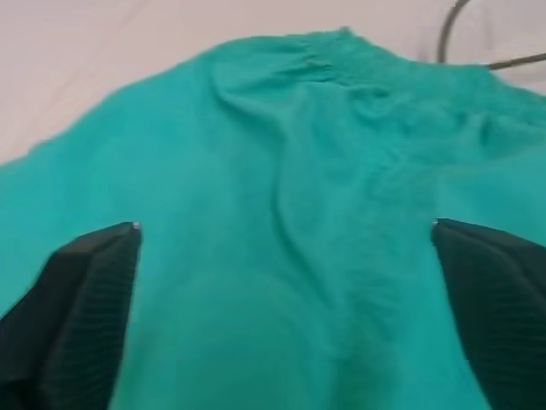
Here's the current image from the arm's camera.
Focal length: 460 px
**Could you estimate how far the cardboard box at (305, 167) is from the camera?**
Not found.

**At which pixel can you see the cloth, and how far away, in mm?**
(286, 264), 196 mm

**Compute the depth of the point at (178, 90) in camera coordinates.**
281 mm.

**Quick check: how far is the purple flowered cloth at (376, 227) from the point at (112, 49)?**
Not in frame.

